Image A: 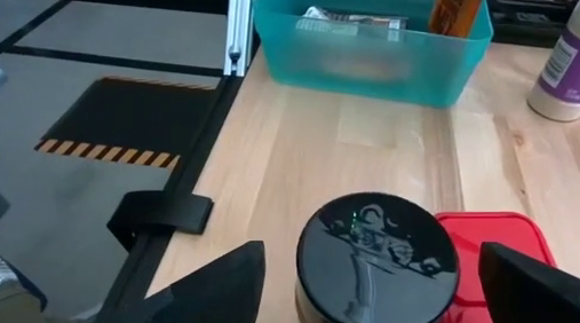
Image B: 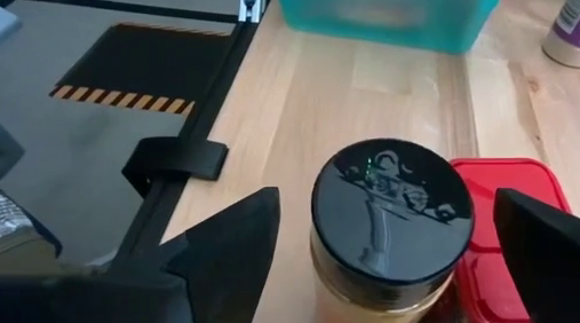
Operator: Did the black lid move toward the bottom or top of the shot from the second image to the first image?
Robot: bottom
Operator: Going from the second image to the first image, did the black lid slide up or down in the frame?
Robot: down
